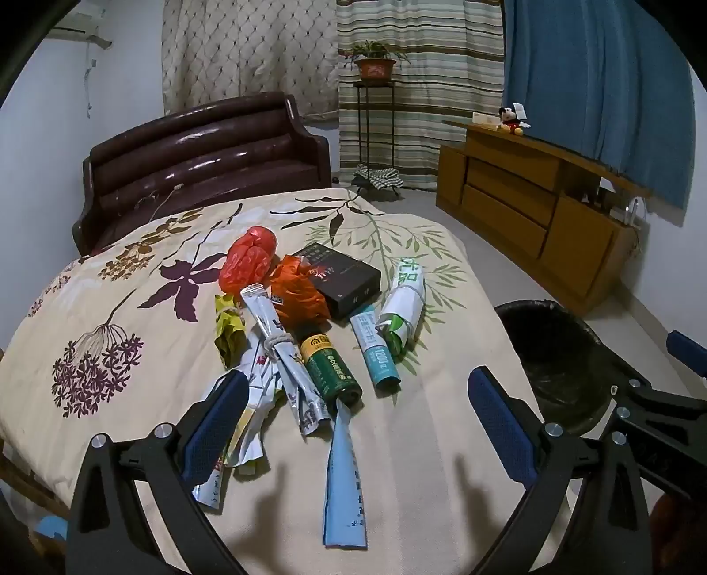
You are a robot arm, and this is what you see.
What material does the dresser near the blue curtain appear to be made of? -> The dresser appears to be made of wood.
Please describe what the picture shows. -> The picture shows a group of tubes, wrappers, crumpled bags and a dark box on a floral-patterned cloth, with gripper jaws in the foreground and a dark sofa, curtains, a potted plant and furniture in the background.
Give me the range from the camera to the light blue wrapper at (344,481). Tell me briefly. -> 4.6 inches.
How far away from the viewer does the spot at (405,304) sit? Answer in a sentence. -> That's 7.8 inches.
What's the distance from my viewpoint to the plant stand at (375,84)? Answer in a sentence. -> It's roughly 60.0 inches from the lens.
Estimate, in the real 3D scene, the distance from the wooden cabinet at (531,208) to the black box at (343,278). Answer in a sentence. -> I'd say 52.2 inches.
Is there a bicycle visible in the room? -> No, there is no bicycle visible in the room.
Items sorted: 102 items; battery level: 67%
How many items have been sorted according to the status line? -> According to the status line, 102 items have been sorted.
